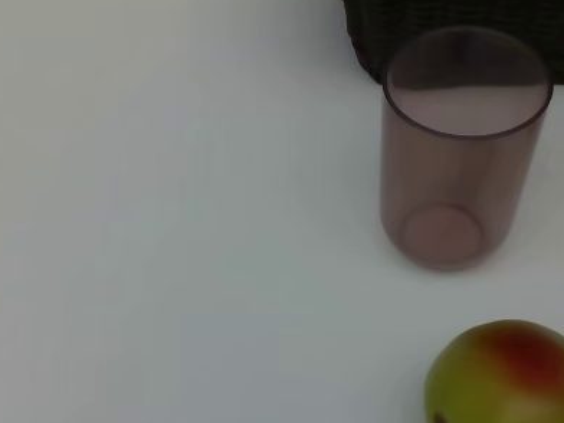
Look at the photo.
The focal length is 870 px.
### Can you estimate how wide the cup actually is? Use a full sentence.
The cup is approximately 6.6 cm in width.

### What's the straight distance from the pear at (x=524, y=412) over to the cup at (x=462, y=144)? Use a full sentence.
The direct distance between the pear and the cup works out to 10.8 cm.

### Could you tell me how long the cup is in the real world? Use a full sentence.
At full length, the cup measures close to 11.0 cm.

